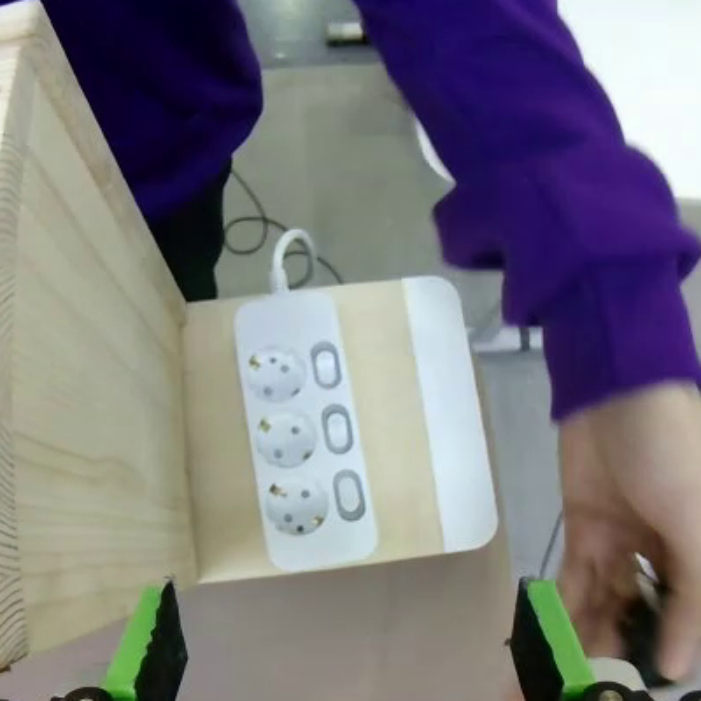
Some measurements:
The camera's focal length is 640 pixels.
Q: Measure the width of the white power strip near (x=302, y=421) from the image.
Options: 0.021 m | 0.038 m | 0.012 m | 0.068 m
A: 0.068 m
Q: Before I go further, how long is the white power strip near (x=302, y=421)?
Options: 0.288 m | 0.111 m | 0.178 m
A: 0.178 m
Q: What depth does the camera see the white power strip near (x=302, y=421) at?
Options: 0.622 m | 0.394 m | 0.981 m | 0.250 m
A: 0.394 m
